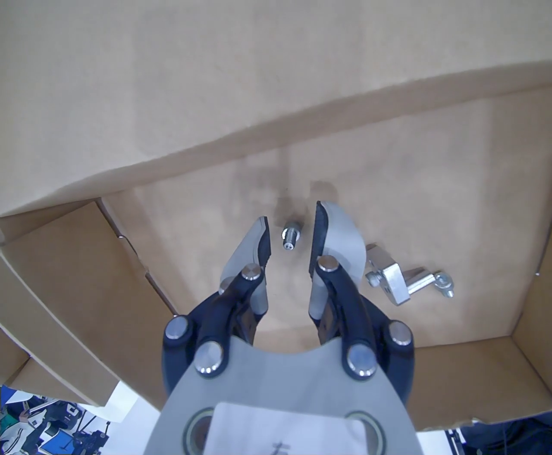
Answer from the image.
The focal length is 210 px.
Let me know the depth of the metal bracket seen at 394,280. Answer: About 0.12 m from the camera.
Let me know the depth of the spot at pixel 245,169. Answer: About 0.12 m from the camera.
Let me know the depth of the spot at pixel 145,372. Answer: About 0.15 m from the camera.
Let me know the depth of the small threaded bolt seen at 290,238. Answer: About 0.13 m from the camera.
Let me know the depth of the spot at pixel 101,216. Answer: About 0.14 m from the camera.
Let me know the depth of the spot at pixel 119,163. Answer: About 0.06 m from the camera.
